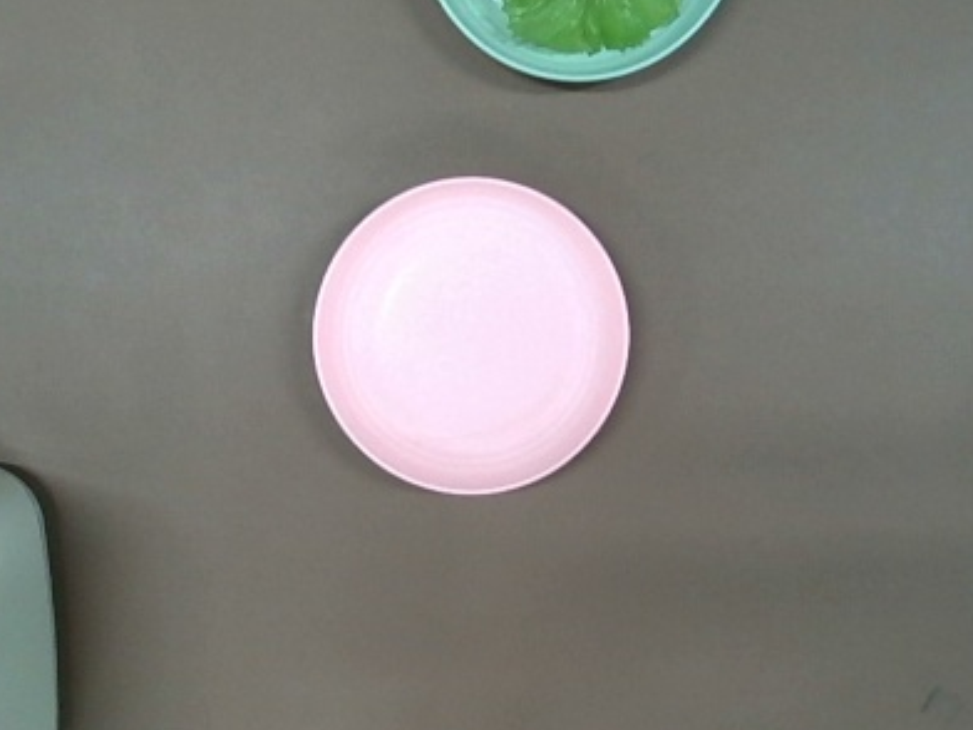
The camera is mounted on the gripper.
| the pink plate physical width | 20.0cm |
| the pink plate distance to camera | 62.6cm |
